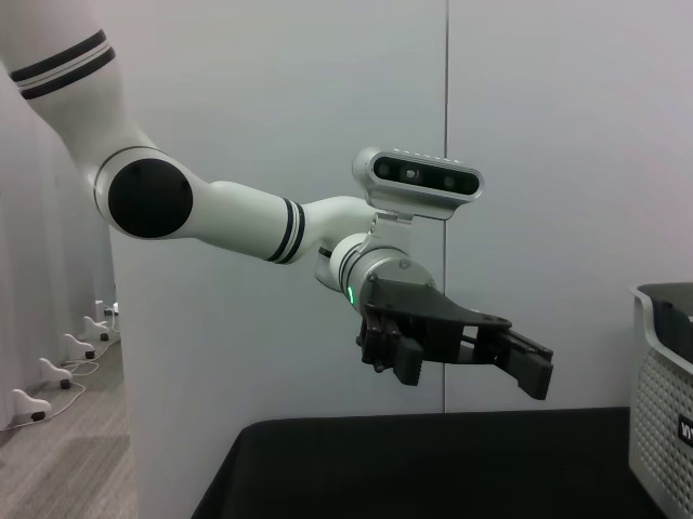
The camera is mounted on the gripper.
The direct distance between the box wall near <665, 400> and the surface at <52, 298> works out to 3.0m.
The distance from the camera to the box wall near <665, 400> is 0.6m.
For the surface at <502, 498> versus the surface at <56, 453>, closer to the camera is the surface at <502, 498>.
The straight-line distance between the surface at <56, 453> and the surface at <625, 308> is 2.1m.
